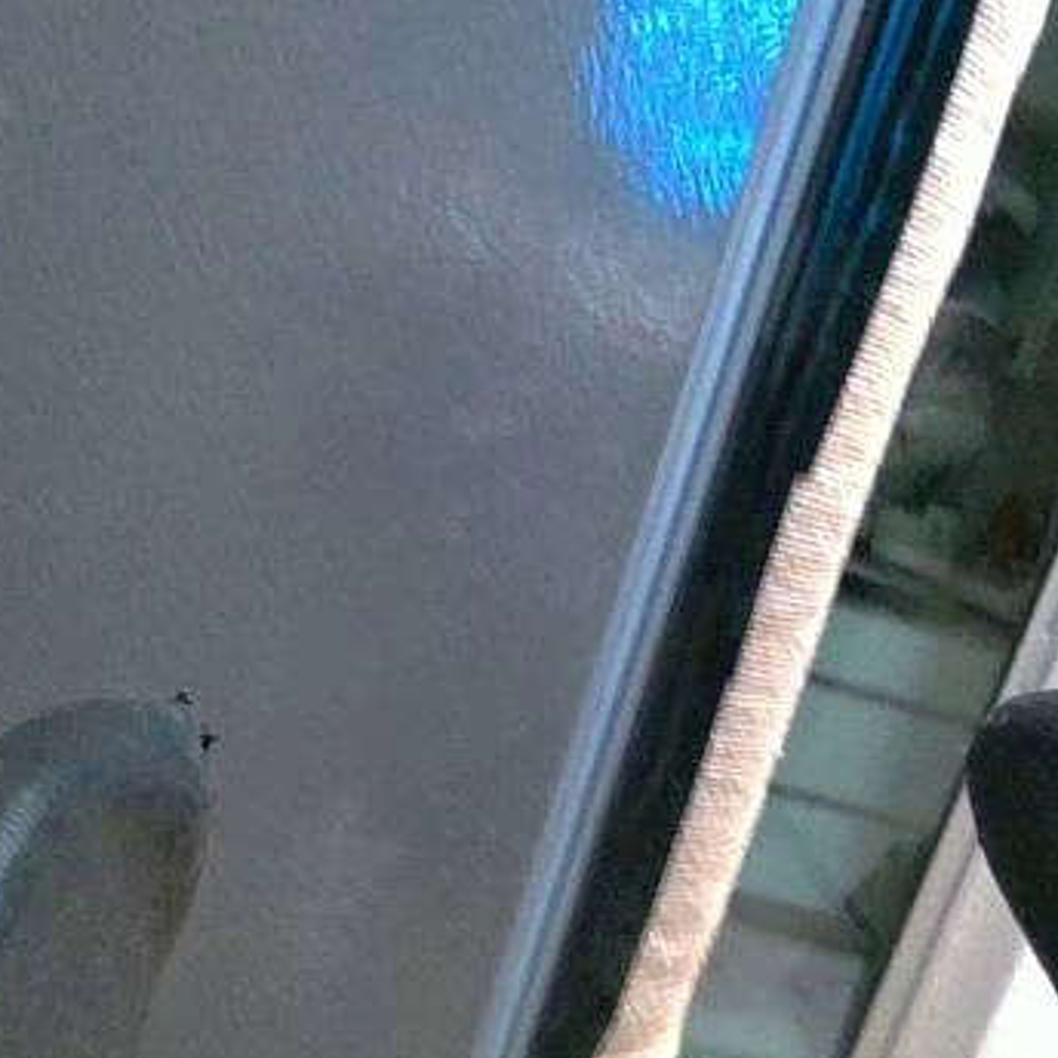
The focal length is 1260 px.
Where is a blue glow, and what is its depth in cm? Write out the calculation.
Location: (696, 29)
Opposite edges: (601, 4), (780, 61)
Size in the image = sqrt((780 - 601)^2 + (61 - 4)^2) = 188 px
True size ≈ 3.5 cm
Distance from the camera = focal length * true size / size in the image = 1260 * 3.5 / 188 = 23.5 cm
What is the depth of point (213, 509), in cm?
24.4
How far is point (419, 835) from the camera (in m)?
0.27
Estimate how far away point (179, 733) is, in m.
0.09
